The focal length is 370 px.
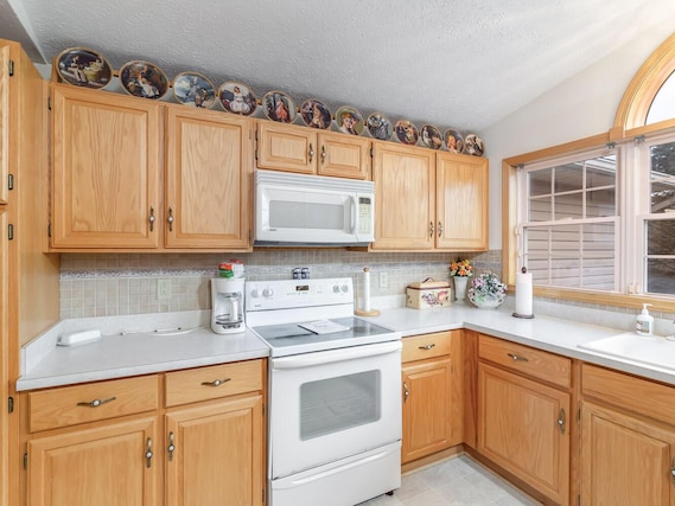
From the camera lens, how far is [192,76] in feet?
6.36

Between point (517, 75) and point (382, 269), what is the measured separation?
5.07ft

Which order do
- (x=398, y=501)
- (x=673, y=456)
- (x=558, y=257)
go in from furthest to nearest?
(x=558, y=257) → (x=398, y=501) → (x=673, y=456)

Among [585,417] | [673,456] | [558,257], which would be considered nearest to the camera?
[673,456]

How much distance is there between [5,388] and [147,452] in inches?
21.5

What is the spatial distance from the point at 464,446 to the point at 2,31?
319cm

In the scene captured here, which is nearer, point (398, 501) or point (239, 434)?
point (239, 434)

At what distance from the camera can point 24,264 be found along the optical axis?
1392 mm

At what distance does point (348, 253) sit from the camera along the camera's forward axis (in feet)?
8.48

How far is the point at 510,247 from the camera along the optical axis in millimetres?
2708

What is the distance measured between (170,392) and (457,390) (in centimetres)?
163

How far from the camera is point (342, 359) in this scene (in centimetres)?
178

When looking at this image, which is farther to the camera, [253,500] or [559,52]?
[559,52]

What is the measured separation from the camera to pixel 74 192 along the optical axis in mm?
1641

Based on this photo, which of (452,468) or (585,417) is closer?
(585,417)

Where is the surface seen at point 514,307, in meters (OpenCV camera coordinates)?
(1.30, 0.40, 2.66)

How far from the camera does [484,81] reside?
232 cm

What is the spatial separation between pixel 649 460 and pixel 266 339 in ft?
5.55

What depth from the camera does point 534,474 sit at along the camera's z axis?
6.14 feet

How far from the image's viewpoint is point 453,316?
2399 millimetres

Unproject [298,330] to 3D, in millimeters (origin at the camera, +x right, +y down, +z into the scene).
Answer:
(-214, 426, 2026)

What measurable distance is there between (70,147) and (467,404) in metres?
2.52

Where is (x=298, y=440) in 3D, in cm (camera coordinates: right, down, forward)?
(-18, 87, 170)
